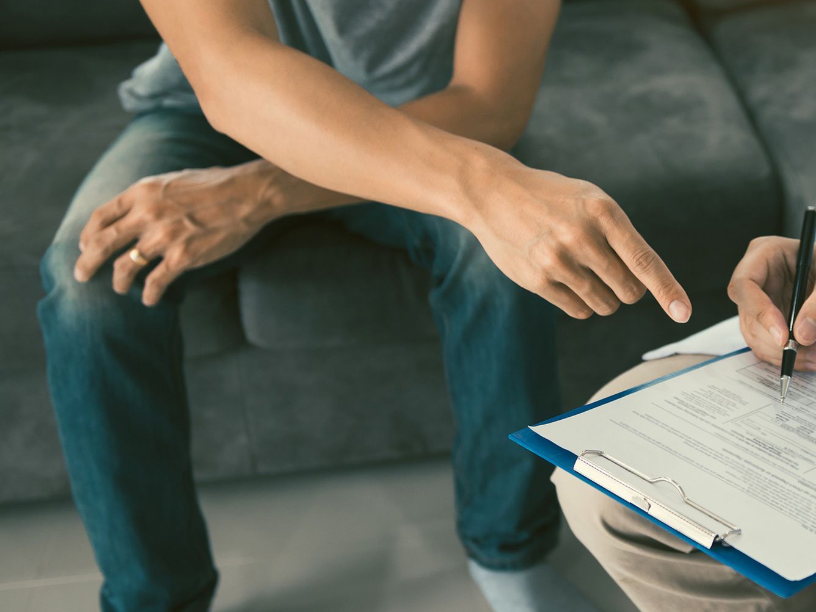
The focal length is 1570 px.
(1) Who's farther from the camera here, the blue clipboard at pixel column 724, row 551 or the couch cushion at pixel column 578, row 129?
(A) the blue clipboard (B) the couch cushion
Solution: B
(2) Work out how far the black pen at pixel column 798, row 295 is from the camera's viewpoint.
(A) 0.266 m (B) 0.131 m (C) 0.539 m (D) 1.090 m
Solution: D
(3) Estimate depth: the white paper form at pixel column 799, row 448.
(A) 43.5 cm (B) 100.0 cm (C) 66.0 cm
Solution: B
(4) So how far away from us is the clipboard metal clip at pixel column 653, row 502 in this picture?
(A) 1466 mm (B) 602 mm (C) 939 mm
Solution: C
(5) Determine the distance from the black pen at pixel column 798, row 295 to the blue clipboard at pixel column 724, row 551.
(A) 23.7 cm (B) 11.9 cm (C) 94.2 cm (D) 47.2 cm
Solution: A
